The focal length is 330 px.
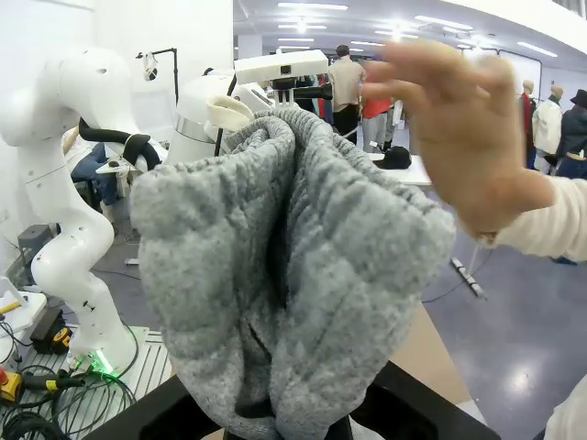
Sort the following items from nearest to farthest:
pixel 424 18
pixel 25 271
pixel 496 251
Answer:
pixel 25 271 → pixel 496 251 → pixel 424 18

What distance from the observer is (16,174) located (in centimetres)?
221.9

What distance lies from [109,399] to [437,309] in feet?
6.51

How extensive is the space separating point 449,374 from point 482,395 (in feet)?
3.87

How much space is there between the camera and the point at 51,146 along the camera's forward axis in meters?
0.55

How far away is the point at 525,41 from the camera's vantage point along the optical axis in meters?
3.98

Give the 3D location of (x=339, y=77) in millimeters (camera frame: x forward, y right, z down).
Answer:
(3846, 582, -1913)

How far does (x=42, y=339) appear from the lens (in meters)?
0.73

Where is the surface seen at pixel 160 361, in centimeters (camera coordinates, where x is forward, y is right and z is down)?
(79.2, -35.2, 35.0)

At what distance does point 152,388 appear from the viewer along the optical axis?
71.0 cm

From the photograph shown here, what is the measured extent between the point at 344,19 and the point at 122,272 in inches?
213.57

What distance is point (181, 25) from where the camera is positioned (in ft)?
10.56

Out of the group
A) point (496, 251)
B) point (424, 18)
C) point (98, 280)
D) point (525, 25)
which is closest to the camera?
point (98, 280)

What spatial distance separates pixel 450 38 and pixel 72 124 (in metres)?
6.40

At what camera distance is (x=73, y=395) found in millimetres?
629

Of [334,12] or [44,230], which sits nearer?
[44,230]

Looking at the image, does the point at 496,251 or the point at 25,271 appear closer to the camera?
the point at 25,271

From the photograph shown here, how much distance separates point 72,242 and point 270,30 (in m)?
5.87

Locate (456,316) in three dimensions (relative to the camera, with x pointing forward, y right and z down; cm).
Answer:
(195.6, 106.8, 56.7)

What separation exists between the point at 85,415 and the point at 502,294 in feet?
8.37

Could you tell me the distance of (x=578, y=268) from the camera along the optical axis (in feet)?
7.53

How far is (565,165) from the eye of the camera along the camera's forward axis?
7.633 feet

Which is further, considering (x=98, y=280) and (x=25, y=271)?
(x=25, y=271)
